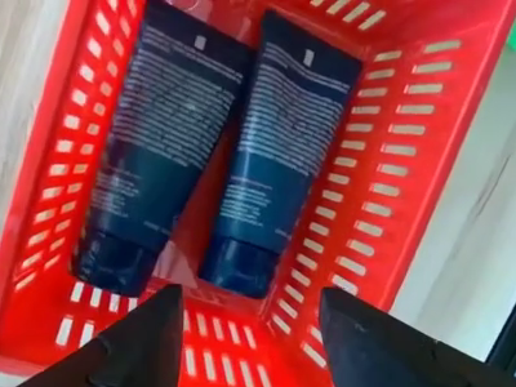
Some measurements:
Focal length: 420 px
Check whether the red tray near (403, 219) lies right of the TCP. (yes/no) Yes
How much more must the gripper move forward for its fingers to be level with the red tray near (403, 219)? I'd say 3.3 cm.
